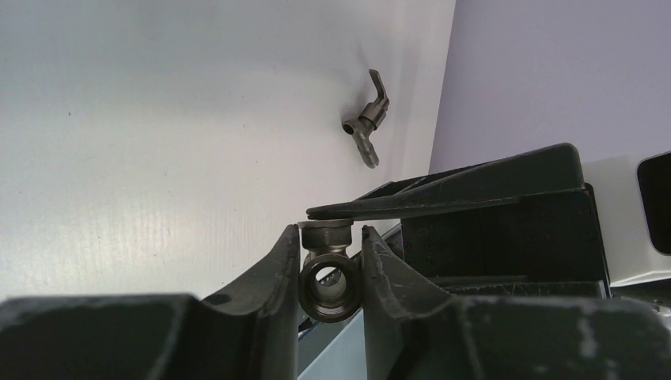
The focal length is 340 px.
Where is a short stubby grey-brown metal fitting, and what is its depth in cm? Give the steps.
Position in the image: (329, 294)
Opposite edges: (330, 220), (330, 322)
Apparent span = 322 - 220 = 102 px
True span ≈ 4.0 cm
Depth = focal length × true span / apparent span = 340 × 4.0 / 102 = 13.3 cm
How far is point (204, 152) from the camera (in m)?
0.254
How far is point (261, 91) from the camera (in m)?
0.291
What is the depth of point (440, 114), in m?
0.844
